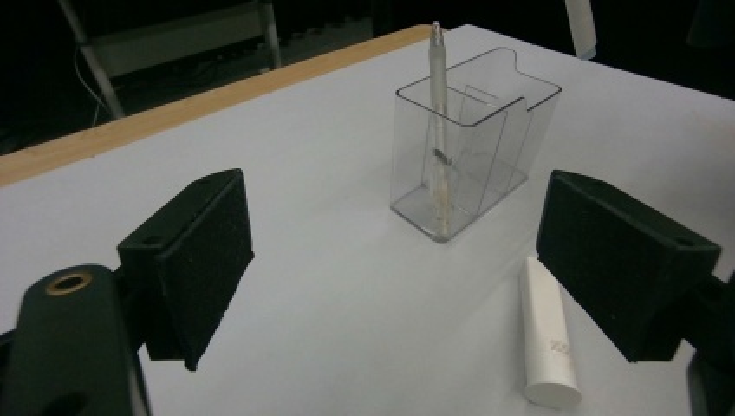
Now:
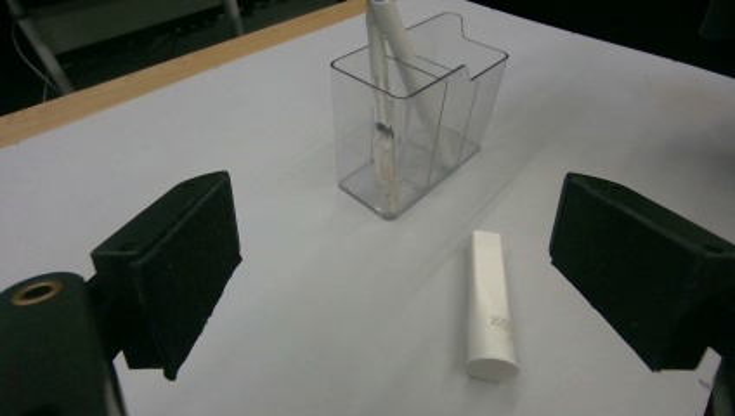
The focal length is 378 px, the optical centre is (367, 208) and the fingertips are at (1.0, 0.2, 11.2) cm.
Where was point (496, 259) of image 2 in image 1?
[552, 285]
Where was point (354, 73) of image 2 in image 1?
[418, 101]
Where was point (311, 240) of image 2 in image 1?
[363, 258]
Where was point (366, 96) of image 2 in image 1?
[429, 123]
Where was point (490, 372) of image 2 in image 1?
[552, 398]
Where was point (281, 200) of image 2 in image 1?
[332, 219]
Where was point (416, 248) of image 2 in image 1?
[469, 271]
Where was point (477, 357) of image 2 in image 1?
[539, 382]
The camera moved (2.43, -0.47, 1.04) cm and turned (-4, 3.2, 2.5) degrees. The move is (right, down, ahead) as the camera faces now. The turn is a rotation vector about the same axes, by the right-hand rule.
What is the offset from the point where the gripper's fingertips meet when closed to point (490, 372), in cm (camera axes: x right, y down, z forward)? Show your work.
Same point in image 1: (552, 398)
Lens distortion: small
With the camera's turn undone = (552, 398) rotated by (4, -3.2, -2.5) degrees = (528, 355)
Parallax in x = 528 − 490 = 38 px
Pixels from centre = 528 − 367 = 161 px
Depth = (focal length × move right − pixels from centre × move ahead) / parallax = (378 × 2.43 − 161 × 1.04) / 38 = (918.54 − 167.44) / 38 = 751.1 / 38 = 19.8 cm
Right of the camera = (x − centre x) × depth / focal length = (490 − 367) × 19.8 / 378 = 6.4 cm
Down from the camera = (y − centre y) × depth / focal length = (372 − 208) × 19.8 / 378 = 8.6 cm
From the fingertips = (right, down, depth) − fingertips = (6.4, 8.6, 19.8) − (1.0, 0.2, 11.2) = (5.4, 8.4, 8.6) cm
Between the fingers? no
